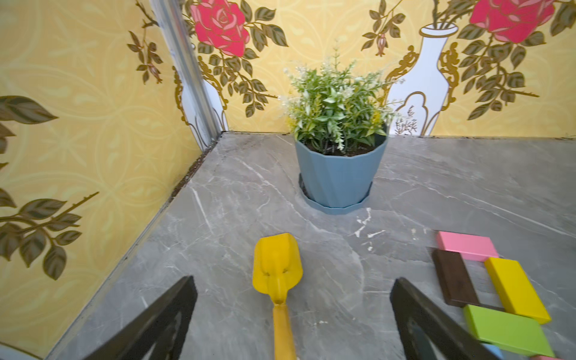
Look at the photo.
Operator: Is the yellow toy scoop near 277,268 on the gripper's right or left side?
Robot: It's left for the yellow toy scoop near 277,268.
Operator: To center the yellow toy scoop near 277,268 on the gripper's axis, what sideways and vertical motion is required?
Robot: Move 0.016 metres left and 0.128 metres down.
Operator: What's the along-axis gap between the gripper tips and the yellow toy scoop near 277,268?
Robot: About 0.115 metres along the axis.
